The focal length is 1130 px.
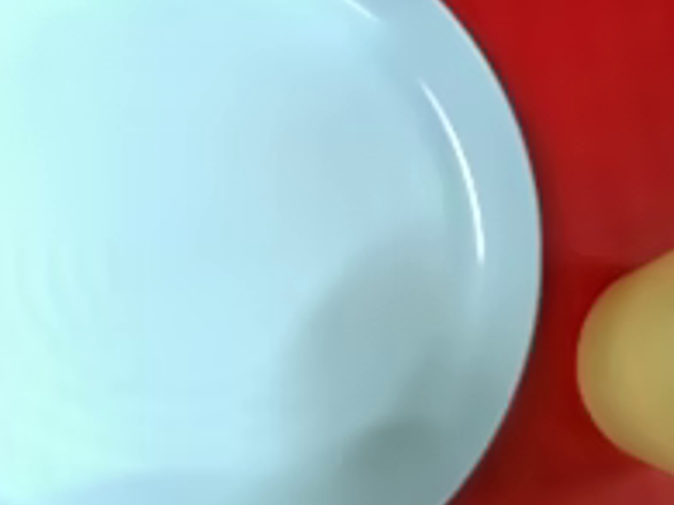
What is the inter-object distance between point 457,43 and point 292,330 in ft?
0.290

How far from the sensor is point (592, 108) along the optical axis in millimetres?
329

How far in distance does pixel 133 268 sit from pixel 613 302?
0.411 ft

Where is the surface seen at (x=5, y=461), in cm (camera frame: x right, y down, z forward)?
(-7.6, 4.9, 28.7)

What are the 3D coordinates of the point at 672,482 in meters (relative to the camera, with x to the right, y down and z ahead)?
(0.099, 0.068, 0.322)

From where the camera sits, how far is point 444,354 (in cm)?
30.7

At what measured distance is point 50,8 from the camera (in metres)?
0.300

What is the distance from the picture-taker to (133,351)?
29.6cm

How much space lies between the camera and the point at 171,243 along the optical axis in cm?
30.1

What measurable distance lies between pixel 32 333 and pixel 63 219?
2.9 cm

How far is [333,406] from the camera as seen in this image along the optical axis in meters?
0.304

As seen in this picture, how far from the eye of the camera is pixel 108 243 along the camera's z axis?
0.298 m

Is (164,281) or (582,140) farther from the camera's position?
(582,140)

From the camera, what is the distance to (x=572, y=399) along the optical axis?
1.045 ft

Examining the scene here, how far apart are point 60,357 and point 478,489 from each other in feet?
0.372

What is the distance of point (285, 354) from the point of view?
11.92 inches

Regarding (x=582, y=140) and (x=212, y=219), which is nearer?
(x=212, y=219)

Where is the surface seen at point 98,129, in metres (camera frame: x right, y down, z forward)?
(-0.058, -0.031, 0.300)

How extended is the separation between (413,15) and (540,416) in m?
0.117
